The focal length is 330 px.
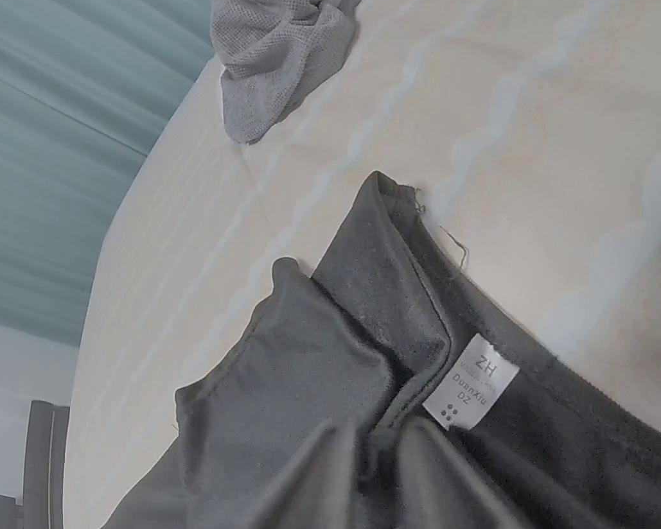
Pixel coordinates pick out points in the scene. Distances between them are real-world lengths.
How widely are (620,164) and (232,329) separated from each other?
22.6 cm

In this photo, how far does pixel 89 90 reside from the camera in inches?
45.60

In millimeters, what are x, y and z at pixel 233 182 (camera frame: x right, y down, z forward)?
(-95, -78, 315)

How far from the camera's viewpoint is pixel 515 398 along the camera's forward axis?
8.9 cm

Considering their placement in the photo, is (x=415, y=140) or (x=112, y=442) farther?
(x=112, y=442)

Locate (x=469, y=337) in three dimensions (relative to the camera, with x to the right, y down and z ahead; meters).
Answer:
(0.046, 0.025, 0.105)

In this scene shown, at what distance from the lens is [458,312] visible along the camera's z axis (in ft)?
0.357

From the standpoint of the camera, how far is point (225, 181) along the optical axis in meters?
0.338

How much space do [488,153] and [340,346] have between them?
100 mm

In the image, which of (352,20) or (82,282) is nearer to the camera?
(352,20)

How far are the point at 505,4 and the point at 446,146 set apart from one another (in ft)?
0.336

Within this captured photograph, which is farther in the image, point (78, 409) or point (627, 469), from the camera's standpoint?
point (78, 409)

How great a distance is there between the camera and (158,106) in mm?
1305

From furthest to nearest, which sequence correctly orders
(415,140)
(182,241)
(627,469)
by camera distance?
(182,241) → (415,140) → (627,469)

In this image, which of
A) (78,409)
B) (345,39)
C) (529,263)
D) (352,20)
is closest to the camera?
(529,263)

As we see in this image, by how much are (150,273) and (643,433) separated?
52.3cm

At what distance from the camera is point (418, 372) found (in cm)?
10.7

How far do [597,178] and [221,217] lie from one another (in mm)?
290

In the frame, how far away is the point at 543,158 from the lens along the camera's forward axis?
0.346 ft

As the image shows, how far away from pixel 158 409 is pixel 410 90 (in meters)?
0.331

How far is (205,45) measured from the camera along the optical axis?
1.197 metres

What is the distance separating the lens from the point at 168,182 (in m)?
0.594

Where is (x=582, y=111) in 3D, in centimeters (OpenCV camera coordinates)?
(9.4, -5.7, 9.7)
